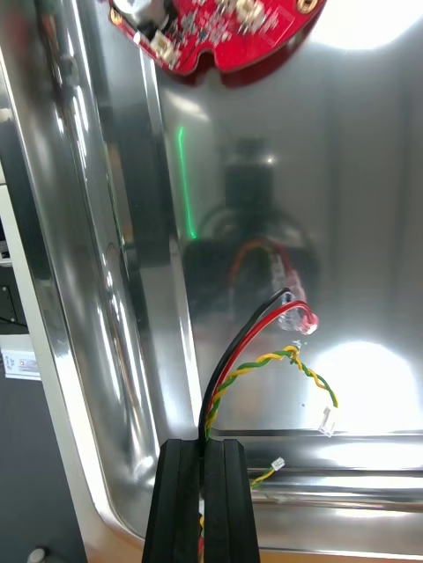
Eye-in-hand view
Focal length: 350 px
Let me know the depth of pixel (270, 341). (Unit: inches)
6.6 inches

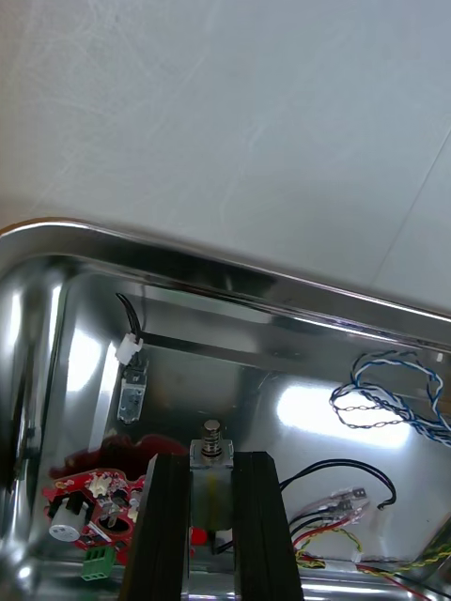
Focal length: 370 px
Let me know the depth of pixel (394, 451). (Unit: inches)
8.4 inches

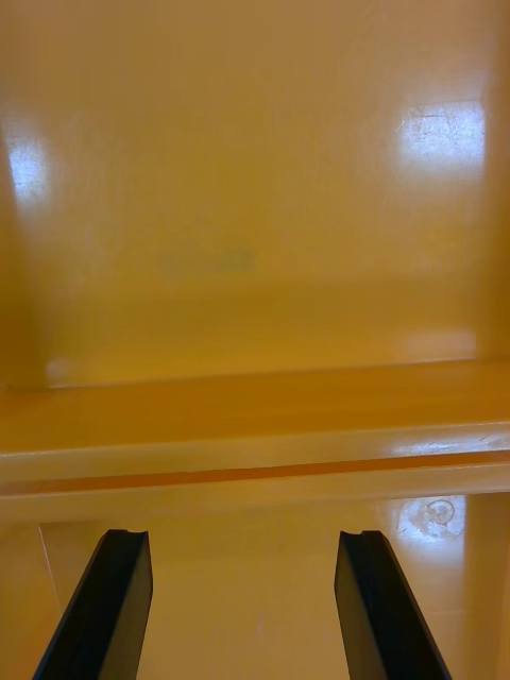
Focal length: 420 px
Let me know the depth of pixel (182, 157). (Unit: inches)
8.2 inches

